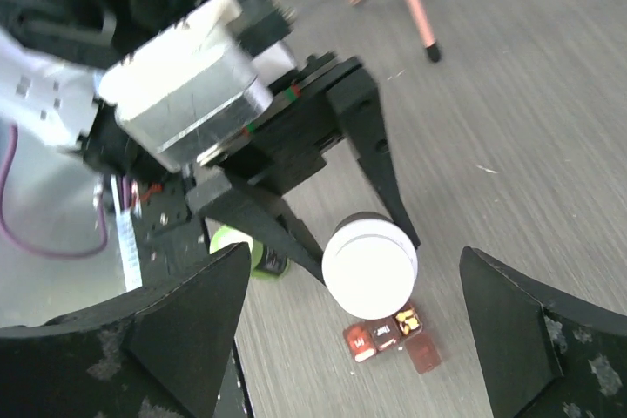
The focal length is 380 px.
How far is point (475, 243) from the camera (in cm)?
44.8
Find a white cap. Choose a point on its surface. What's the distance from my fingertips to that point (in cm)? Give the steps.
Where the fingertips would meet: at (351, 253), depth ≈ 14.9 cm
White cap: at (371, 263), depth ≈ 17.4 cm
Ahead = object depth - fingertip depth = 17.4 - 14.9 = 2.5 cm
Right of the fingertips ≈ 0.9 cm
Down from the fingertips ≈ 0.8 cm
Total distance = sqrt(ahead^2 + right^2 + down^2) = sqrt(2.5^2 + 0.9^2 + 0.8^2) = 2.8 cm
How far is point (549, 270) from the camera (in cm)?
42.3
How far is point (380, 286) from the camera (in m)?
0.174
